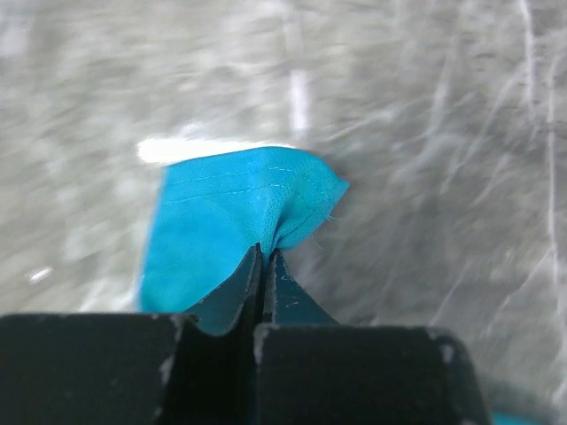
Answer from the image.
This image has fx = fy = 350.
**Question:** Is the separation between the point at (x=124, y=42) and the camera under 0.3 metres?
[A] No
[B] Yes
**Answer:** B

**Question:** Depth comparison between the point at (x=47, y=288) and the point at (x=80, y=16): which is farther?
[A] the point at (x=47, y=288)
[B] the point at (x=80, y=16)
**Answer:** A

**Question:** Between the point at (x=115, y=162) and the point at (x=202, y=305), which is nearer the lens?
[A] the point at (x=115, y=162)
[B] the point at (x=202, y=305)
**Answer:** B

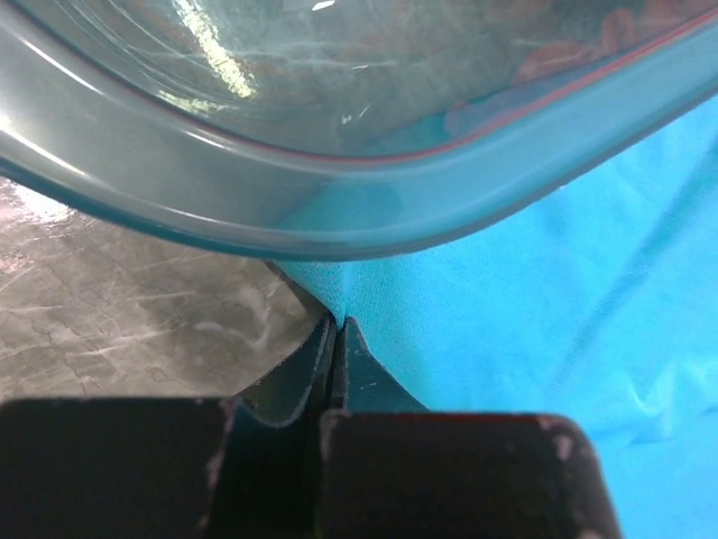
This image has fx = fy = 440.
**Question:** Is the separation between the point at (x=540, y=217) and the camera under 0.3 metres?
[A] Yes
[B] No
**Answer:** A

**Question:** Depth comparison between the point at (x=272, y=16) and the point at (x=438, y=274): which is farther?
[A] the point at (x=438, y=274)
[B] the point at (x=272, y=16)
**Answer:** A

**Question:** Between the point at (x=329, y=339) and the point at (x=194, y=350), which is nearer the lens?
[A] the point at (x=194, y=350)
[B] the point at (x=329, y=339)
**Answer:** B

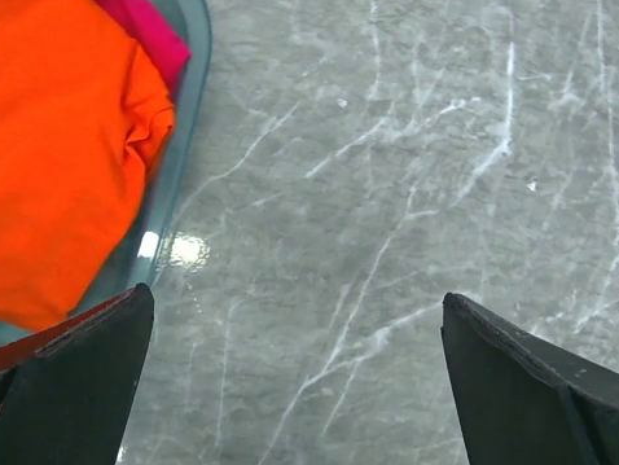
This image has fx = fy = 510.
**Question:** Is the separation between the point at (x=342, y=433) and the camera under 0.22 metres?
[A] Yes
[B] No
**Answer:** B

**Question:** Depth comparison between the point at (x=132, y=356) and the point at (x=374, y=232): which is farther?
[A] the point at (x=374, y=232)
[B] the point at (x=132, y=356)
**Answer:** A

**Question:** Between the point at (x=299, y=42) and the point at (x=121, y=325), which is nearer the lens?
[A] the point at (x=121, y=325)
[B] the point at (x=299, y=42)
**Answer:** A

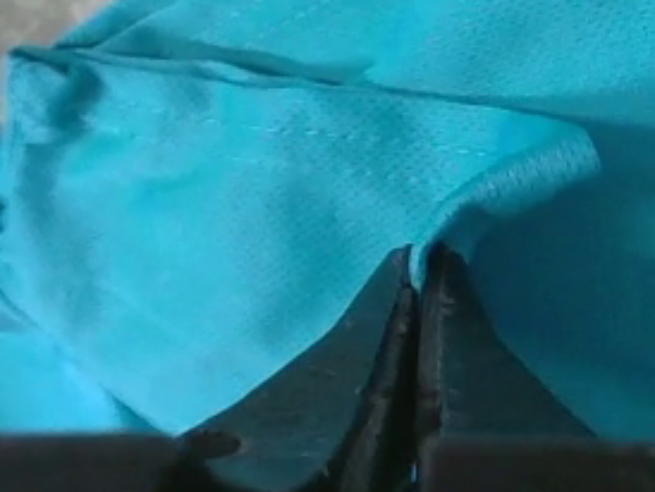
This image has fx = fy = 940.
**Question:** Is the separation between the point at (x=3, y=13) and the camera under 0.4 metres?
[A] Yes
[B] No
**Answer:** A

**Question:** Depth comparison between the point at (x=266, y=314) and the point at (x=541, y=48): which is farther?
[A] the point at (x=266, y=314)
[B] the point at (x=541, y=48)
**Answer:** A

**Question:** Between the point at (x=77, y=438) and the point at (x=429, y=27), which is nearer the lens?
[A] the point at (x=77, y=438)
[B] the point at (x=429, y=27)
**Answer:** A

